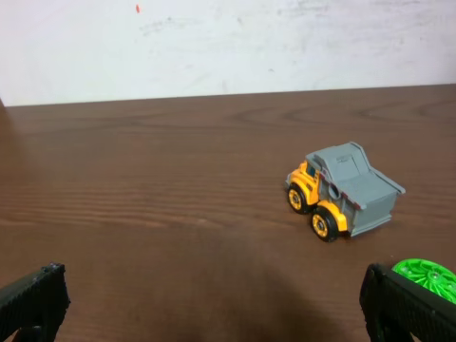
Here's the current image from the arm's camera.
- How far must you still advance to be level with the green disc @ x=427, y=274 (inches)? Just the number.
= 4.1
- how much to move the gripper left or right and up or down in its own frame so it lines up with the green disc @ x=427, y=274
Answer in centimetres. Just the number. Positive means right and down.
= 16.7, 10.0
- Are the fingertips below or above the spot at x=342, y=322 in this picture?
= Above.
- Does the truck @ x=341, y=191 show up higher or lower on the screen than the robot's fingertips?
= Higher.
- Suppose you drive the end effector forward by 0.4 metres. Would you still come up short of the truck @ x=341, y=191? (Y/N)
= N.
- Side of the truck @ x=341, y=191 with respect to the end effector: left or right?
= right
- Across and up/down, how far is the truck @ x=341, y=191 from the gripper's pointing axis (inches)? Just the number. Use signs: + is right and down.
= 4.5, 2.4
